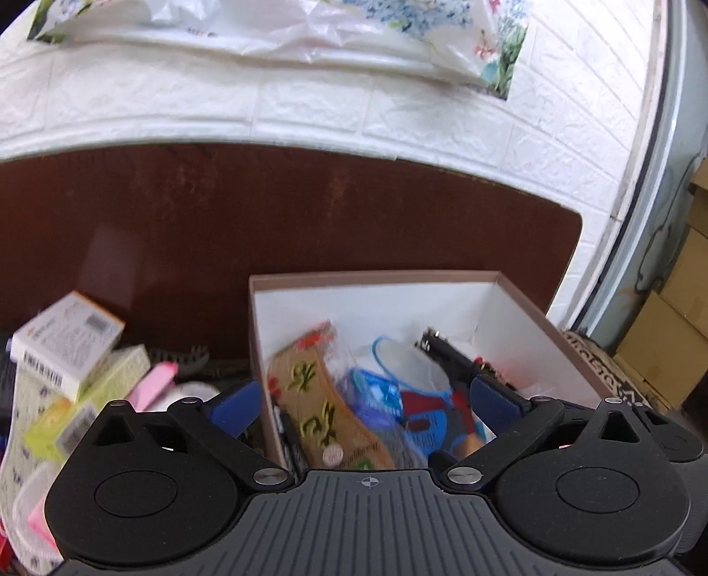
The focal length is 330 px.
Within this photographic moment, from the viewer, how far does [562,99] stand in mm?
344

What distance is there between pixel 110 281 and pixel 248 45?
0.23 metres

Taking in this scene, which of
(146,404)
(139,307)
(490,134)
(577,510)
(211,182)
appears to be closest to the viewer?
(577,510)

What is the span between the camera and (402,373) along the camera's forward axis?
12.27 inches

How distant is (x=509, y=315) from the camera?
381 mm

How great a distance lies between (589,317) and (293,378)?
0.77m

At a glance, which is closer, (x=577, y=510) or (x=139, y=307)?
(x=577, y=510)

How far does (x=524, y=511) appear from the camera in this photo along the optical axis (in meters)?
0.05

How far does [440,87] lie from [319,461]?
36.0 cm

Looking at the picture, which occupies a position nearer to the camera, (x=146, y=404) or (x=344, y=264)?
(x=146, y=404)

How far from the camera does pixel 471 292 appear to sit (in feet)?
1.29

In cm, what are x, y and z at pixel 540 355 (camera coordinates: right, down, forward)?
(19.7, 6.2, 33.6)

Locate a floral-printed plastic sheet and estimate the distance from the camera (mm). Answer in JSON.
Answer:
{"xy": [442, 31], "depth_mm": 203}

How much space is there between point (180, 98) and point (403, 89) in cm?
20.4

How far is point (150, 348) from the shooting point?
0.928ft

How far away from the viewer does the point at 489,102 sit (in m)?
0.31

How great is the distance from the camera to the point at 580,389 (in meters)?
0.28

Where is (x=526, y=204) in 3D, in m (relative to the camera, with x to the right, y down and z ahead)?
(0.201, -0.121, 0.369)
